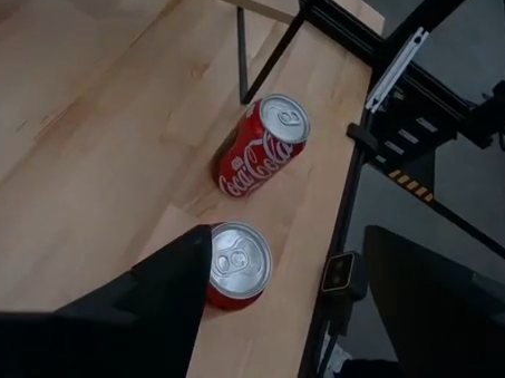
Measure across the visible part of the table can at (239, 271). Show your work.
Real size ≈ 5.9 cm
Edges: (238, 307), (242, 223)
Size in pixels = √((242 - 238)² + (307 - 223)²) = 84 px
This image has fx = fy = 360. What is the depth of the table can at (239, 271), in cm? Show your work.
Distance = focal length · real size / size in pixels = 360 · 5.9 / 84 = 25.3 cm
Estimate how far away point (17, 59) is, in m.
0.372
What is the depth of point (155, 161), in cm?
39.4
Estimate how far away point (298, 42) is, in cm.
59.9
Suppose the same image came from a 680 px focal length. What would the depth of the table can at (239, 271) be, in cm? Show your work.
Distance = focal length · real size / size in pixels = 680 · 5.9 / 84 = 47.8 cm
